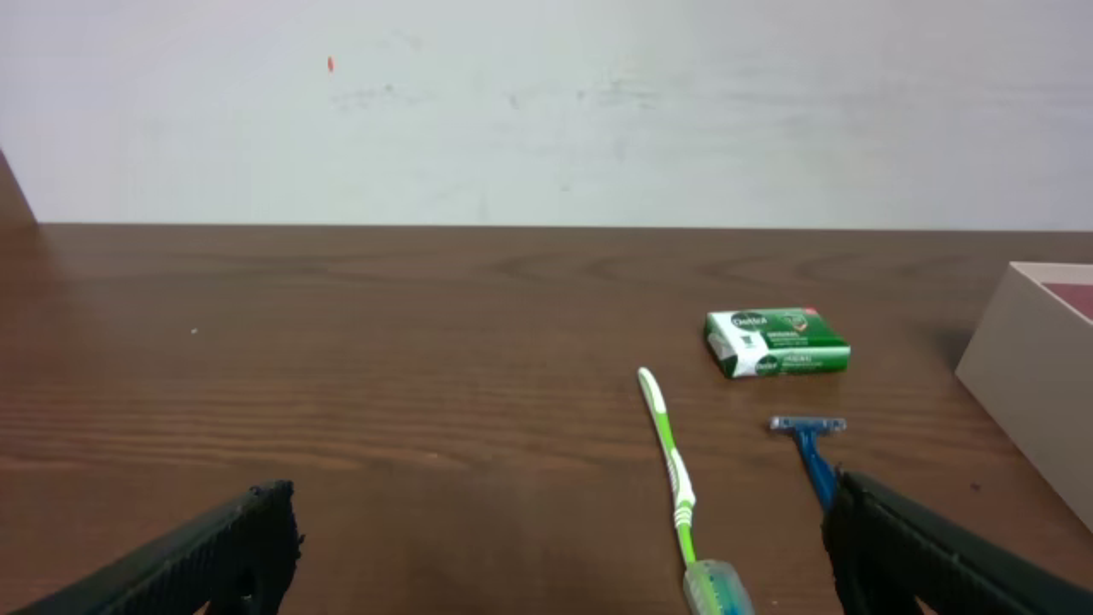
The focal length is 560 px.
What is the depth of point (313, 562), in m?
0.265
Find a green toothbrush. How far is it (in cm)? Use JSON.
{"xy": [714, 574], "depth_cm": 25.2}
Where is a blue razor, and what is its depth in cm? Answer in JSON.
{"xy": [806, 427], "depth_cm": 33.8}
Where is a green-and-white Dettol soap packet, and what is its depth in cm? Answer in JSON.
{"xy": [769, 342], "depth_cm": 38.3}
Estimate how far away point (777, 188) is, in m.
0.599
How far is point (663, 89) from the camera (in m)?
0.541
